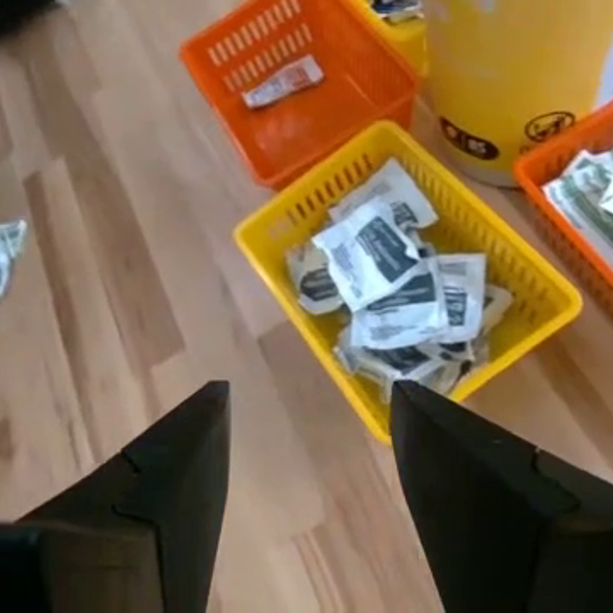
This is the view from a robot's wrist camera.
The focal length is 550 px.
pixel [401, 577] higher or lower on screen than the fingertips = lower
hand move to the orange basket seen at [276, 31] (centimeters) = left by 0.2; up by 10.5; forward by 36.6
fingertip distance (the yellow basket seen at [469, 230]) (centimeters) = 22.4
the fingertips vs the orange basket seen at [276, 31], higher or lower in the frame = lower
